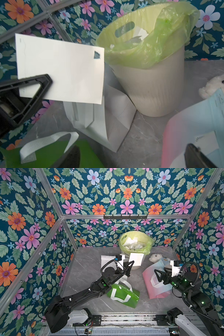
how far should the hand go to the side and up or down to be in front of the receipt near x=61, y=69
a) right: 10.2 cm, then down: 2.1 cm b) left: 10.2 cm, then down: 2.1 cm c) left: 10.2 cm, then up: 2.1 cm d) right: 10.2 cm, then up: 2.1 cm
c
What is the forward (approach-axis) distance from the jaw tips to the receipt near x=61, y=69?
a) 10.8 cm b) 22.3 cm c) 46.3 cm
a
